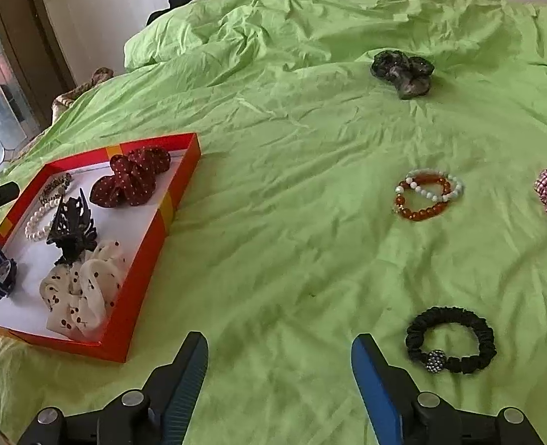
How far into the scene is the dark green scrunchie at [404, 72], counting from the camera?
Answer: Approx. 0.381 metres.
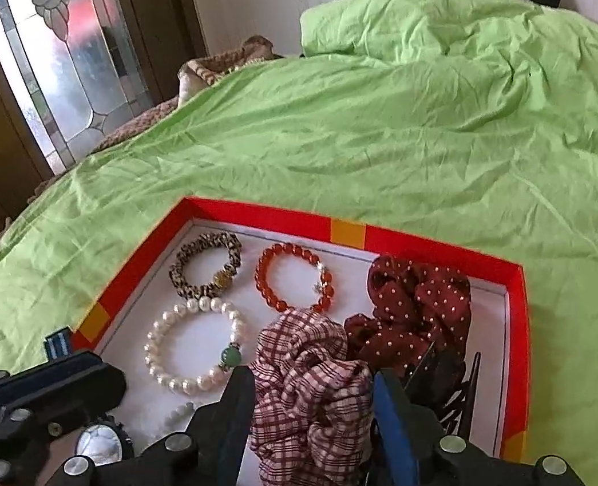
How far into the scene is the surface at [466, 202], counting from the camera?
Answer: Approx. 0.288 metres.
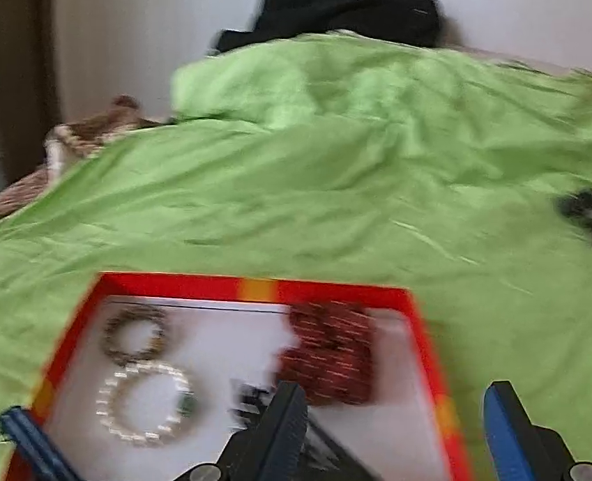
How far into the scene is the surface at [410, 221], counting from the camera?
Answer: Approx. 0.483 metres.
